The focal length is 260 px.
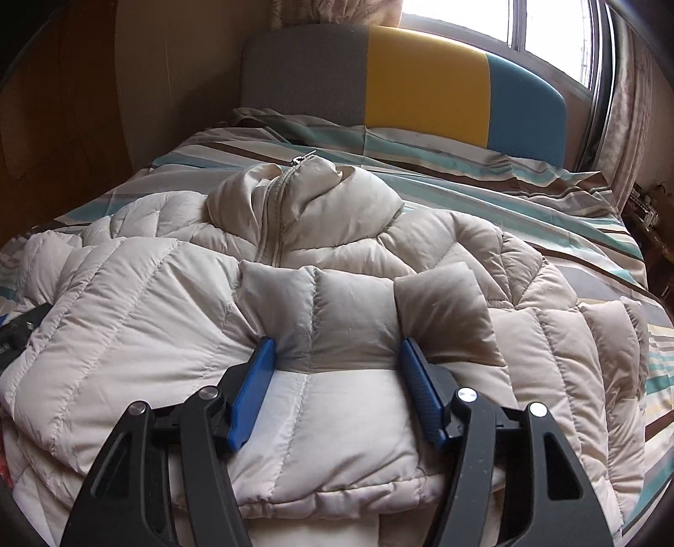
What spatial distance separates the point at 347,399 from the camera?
0.101m

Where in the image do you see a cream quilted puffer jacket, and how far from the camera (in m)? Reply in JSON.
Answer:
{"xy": [337, 236], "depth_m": 0.160}

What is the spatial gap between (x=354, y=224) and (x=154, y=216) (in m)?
0.167

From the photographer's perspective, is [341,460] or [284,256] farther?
[284,256]

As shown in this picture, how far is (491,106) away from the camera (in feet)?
1.789

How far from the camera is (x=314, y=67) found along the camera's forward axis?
53.8 cm

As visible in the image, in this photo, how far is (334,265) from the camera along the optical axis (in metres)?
0.147

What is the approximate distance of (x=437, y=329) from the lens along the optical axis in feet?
0.370

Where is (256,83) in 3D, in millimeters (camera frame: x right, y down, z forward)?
(-237, -585, 568)

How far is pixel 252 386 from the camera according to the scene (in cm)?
8.6

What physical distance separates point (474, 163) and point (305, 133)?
1.559ft

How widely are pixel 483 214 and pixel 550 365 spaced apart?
31.7cm

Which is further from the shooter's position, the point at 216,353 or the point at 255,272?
the point at 255,272

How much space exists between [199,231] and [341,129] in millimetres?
566

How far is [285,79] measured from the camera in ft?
1.840

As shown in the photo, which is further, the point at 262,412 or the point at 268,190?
the point at 268,190

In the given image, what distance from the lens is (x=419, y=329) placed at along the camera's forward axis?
11.6 centimetres

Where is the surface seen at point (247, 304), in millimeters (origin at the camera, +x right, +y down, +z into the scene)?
(-46, 11, 127)
